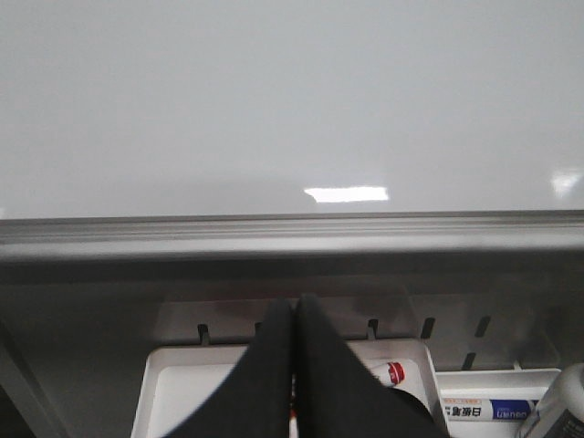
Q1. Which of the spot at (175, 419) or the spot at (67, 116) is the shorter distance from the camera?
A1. Going with the spot at (67, 116).

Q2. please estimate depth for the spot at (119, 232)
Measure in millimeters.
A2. Roughly 209 mm.

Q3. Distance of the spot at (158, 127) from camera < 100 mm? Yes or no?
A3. no

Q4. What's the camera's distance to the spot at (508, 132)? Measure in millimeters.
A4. I'd say 216 mm.

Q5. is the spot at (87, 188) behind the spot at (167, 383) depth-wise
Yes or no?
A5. no

